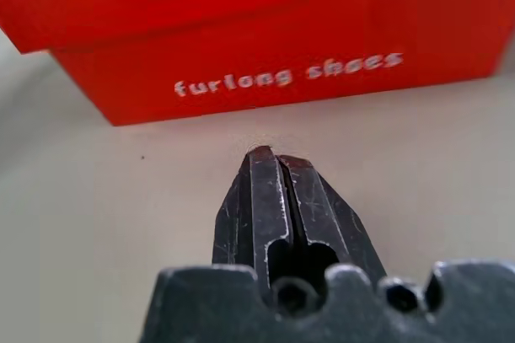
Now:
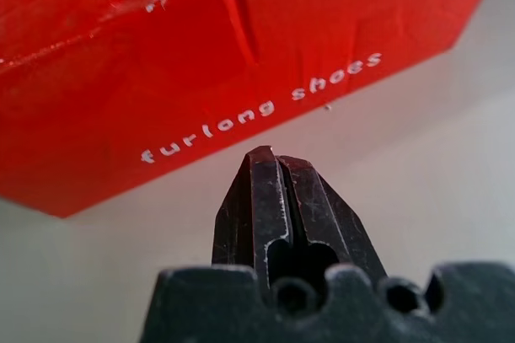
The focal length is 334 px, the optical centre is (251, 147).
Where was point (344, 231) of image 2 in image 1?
on the gripper
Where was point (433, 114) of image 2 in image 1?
out of view
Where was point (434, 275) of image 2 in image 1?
on the gripper
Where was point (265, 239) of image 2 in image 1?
on the gripper
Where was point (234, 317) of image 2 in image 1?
on the gripper
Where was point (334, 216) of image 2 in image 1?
on the gripper
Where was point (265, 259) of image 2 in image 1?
on the gripper
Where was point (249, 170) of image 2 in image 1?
on the gripper
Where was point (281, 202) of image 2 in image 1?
on the gripper
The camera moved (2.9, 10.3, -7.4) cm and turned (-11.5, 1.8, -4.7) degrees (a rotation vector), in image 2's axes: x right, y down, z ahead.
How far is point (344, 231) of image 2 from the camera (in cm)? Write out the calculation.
Match in image 1: it moves with the camera, so can't triangulate
Depth by eye ≈ 6.6 cm
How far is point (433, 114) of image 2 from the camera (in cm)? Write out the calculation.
Match in image 1: out of view, so can't triangulate
Depth by eye ≈ 16.1 cm
